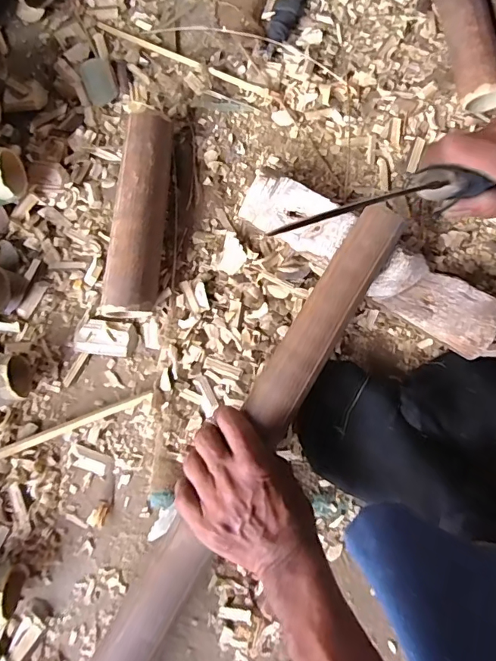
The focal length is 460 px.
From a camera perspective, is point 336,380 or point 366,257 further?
point 336,380

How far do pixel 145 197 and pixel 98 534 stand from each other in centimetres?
35.6

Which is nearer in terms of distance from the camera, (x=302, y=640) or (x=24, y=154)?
(x=302, y=640)

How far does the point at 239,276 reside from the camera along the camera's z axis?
21.31 inches

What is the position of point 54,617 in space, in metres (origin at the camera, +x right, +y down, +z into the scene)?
(-0.187, 0.267, 0.531)

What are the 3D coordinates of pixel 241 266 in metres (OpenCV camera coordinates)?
(-0.007, -0.081, 0.542)

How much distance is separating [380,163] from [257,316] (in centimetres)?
24.7

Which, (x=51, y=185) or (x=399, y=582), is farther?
(x=51, y=185)

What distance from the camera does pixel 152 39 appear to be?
1.872ft

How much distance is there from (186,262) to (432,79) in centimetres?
40.4

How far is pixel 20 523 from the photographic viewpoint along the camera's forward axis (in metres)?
0.53

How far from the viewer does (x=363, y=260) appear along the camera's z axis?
445 mm

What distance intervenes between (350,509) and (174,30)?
628 mm

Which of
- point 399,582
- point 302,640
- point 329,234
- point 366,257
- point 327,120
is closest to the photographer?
point 399,582

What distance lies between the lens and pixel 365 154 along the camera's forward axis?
545 mm

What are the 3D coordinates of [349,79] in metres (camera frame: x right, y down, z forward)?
(0.135, -0.334, 0.548)

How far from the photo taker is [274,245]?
1.777 ft

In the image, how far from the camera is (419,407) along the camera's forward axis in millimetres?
474

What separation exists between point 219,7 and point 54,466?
0.61 meters

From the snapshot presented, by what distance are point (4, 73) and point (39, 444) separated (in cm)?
46.4

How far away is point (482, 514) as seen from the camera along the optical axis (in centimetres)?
38.0

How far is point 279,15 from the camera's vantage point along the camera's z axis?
1.778 feet

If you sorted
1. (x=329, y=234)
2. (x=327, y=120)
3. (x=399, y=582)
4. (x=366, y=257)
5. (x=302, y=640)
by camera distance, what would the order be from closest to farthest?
1. (x=399, y=582)
2. (x=302, y=640)
3. (x=366, y=257)
4. (x=329, y=234)
5. (x=327, y=120)
